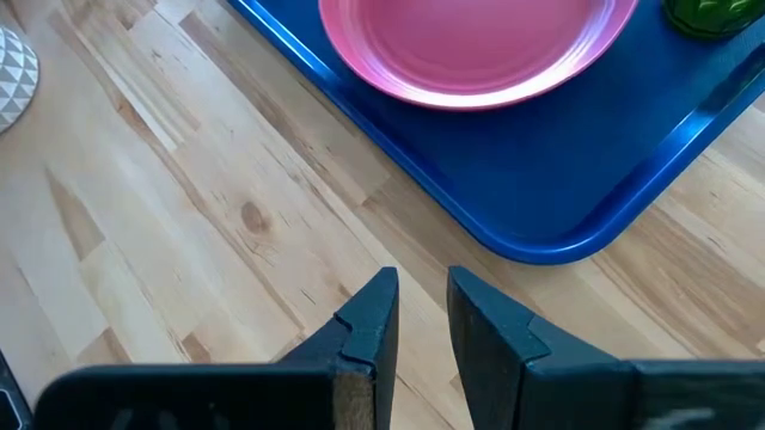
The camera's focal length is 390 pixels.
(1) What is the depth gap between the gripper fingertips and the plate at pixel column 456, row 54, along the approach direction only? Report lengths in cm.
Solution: About 25.0 centimeters.
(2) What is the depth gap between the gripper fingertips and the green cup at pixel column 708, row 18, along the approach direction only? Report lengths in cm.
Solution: About 21.7 centimeters.
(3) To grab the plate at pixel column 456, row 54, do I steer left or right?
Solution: Right, no doubt.
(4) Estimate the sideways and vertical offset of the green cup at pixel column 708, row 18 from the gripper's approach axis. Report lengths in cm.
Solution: The sideways and vertical offset from the gripper's axis to the green cup at pixel column 708, row 18 is 21.9 centimeters to the right and 9.2 centimeters up.
